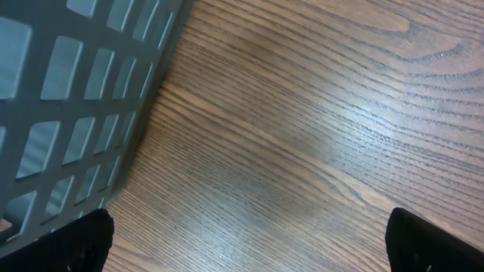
How far ahead, along the approach direction, is the grey plastic basket near column 86, row 48 from the gripper fingers? Measure in cm. Digits only.

4.4

pointing at the grey plastic basket near column 86, row 48: required horizontal and vertical move
Measure in cm. Digits only. Positive means right and up.

[-6.9, 6.0]

